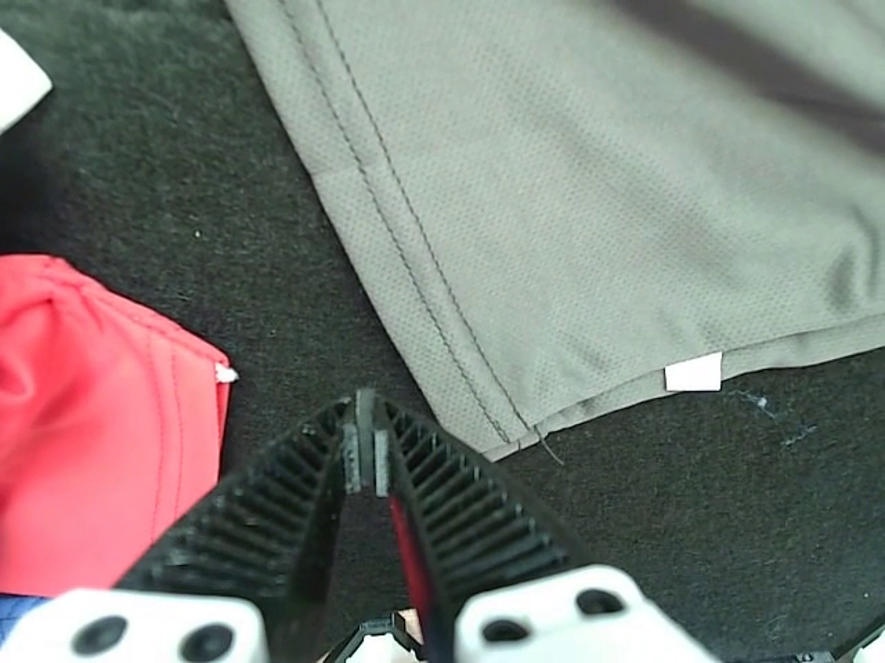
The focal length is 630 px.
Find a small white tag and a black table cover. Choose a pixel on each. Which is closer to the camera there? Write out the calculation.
Small white tag: at (693, 373), depth ≈ 17.3 cm
Black table cover: at (166, 209), depth ≈ 14.4 cm
Compare the depths: 14.4 < 17.3
Closer: black table cover
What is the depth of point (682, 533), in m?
0.208
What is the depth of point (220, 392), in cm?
16.4
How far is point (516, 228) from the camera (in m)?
0.151
